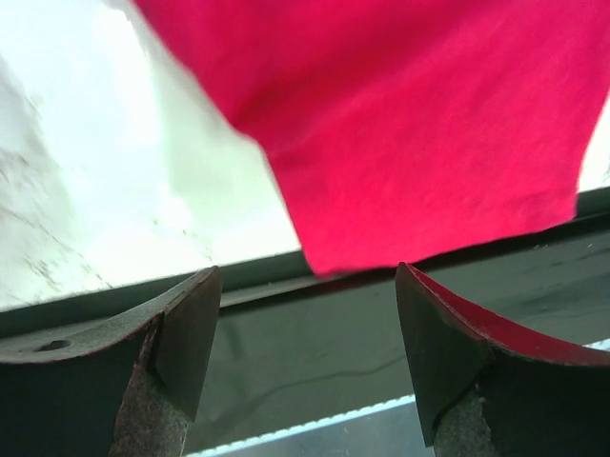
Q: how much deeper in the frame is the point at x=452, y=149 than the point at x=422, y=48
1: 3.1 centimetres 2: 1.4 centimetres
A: 1
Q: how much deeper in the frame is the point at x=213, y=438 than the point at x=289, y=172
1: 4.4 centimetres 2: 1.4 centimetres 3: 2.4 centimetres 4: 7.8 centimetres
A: 4
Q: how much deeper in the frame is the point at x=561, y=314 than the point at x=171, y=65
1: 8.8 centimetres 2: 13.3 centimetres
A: 2
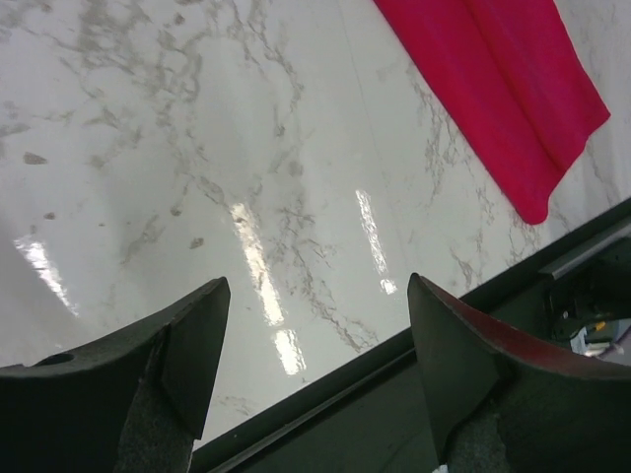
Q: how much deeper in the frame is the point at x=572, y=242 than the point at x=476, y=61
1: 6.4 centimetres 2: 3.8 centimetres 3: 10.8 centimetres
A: 3
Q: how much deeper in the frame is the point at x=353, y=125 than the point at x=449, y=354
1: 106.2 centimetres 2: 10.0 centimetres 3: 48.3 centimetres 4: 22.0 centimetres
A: 4
